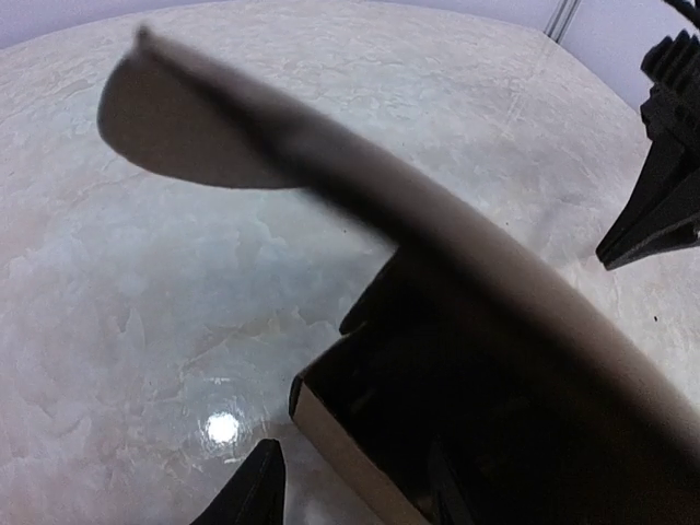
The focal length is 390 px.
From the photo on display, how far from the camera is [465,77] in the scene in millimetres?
384

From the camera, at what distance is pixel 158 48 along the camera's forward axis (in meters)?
0.323

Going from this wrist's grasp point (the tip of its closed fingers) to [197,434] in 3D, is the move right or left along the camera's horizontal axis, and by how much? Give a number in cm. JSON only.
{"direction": "left", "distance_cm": 6.8}

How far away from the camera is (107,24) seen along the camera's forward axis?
0.353 m

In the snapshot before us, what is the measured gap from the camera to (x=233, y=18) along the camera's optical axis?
385 millimetres

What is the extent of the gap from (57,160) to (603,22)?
0.878 m

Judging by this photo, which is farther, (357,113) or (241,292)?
(357,113)

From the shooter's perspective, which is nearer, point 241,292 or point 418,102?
point 241,292

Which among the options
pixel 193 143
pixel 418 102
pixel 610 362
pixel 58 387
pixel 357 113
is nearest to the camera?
pixel 58 387

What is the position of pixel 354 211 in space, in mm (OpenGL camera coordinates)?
(2, 32, -237)

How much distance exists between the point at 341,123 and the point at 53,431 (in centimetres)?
27.8

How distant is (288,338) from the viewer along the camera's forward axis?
0.183 meters

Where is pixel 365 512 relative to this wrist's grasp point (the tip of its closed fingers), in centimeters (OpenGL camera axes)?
(0.5, -5.6, -4.8)

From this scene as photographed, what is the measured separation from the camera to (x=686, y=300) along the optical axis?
0.258 meters

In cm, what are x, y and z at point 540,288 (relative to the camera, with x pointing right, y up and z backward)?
(12.3, -1.6, -23.0)

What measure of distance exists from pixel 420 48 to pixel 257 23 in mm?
195

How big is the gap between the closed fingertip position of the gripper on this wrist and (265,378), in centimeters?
8.6

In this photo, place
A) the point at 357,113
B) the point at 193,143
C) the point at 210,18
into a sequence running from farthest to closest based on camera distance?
the point at 210,18
the point at 357,113
the point at 193,143

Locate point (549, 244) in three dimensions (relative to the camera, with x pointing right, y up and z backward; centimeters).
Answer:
(14.4, 1.4, -25.5)

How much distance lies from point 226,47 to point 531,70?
0.399m

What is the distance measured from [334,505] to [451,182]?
0.729 ft

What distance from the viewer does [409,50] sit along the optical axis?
39.6cm

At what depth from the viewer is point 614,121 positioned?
1.419 feet

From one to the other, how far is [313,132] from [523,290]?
18.3 cm

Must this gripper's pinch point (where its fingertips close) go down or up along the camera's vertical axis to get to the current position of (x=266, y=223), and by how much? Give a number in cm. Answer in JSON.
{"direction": "up", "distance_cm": 7.4}

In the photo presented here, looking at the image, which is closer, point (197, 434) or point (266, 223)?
point (197, 434)

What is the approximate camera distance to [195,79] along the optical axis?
0.295 meters
